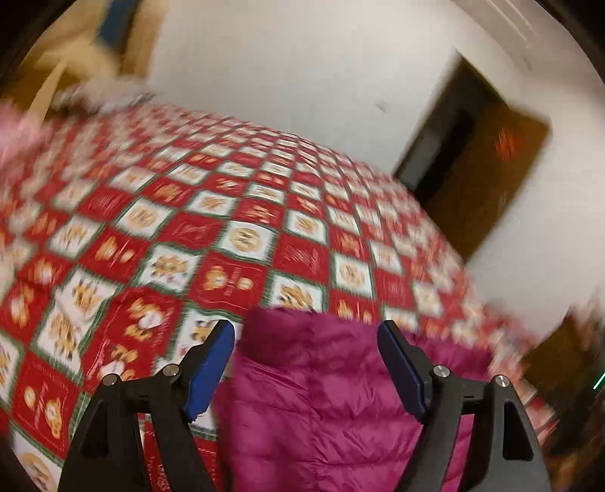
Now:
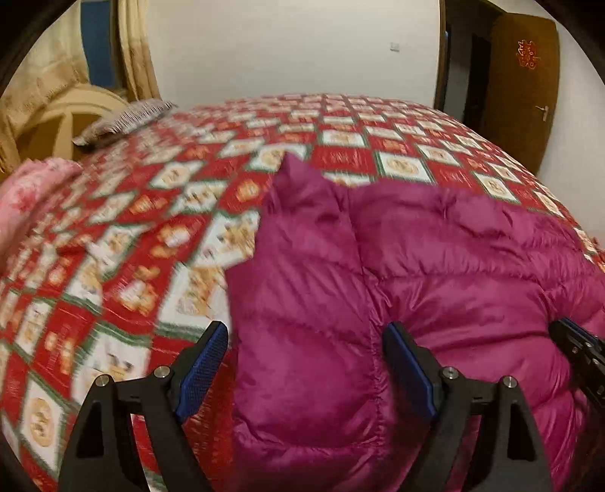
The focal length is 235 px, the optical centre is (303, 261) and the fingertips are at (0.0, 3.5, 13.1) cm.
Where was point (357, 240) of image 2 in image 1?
[308, 382]
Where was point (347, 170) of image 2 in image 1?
[304, 276]
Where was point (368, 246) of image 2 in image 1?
[315, 388]
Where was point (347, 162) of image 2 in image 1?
[305, 265]
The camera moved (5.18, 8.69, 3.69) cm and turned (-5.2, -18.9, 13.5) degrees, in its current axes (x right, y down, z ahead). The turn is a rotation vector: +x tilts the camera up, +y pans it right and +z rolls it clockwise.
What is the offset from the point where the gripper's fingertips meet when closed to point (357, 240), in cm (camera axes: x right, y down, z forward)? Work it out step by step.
In image 1: (308, 382)
Lens distortion: too large to triangulate
Depth ≈ 16.3 cm
Right of the camera ≈ 3.9 cm
Down from the camera ≈ -1.5 cm
From the fingertips = (right, down, depth) - fingertips = (3.9, -1.5, 16.3) - (0.0, 3.5, 13.1) = (3.9, -5.0, 3.2) cm
Between the fingers? no
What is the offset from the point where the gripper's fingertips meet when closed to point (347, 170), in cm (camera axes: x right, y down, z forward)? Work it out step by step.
In image 1: (304, 276)
Lens distortion: too large to triangulate
Depth ≈ 26.8 cm
Right of the camera ≈ 5.4 cm
Down from the camera ≈ -11.1 cm
From the fingertips = (right, down, depth) - fingertips = (5.4, -11.1, 26.8) - (0.0, 3.5, 13.1) = (5.4, -14.6, 13.7) cm
Between the fingers? no
